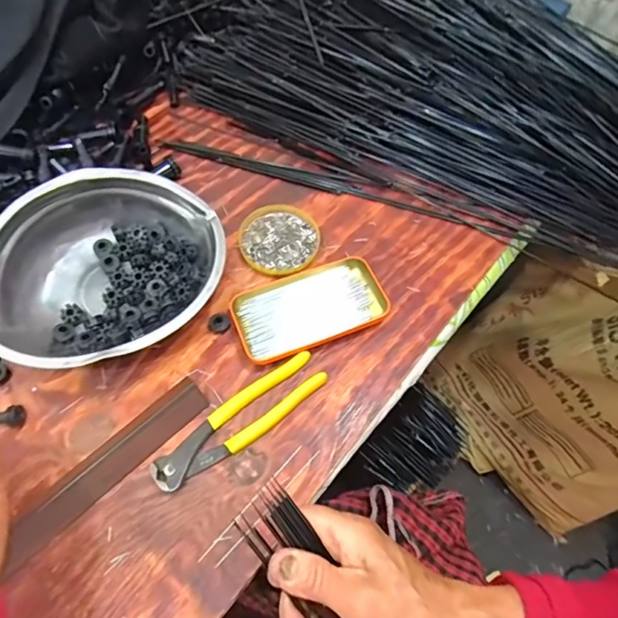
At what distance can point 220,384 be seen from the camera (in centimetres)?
44.9

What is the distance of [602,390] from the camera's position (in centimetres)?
82.4

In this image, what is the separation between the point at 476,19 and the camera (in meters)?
0.586

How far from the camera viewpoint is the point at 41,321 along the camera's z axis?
0.458 metres

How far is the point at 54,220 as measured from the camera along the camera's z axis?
49.3 cm

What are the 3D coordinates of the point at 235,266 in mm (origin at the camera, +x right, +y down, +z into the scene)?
(-77, -44, 511)

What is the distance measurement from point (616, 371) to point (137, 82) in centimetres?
82.2

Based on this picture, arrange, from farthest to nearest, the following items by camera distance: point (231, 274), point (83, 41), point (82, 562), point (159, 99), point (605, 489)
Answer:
point (605, 489) > point (159, 99) > point (83, 41) > point (231, 274) > point (82, 562)

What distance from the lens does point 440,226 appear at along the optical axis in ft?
1.808

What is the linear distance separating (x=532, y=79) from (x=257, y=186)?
35.2 cm

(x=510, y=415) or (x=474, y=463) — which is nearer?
(x=510, y=415)

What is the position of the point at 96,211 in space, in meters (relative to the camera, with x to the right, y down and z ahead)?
(-0.220, -0.101, 0.509)

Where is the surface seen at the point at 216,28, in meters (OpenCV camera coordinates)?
(-0.130, -0.395, 0.694)

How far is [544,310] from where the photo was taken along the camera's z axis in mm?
1029

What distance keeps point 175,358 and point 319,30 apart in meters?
0.429

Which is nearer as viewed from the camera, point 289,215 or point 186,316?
point 186,316

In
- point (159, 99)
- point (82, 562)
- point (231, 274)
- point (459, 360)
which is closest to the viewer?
point (82, 562)

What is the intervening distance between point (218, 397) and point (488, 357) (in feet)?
2.390

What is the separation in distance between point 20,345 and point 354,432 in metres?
0.306

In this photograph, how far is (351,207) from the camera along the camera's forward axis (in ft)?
1.816

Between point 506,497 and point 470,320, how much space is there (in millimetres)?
424

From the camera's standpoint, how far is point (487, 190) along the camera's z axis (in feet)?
1.857
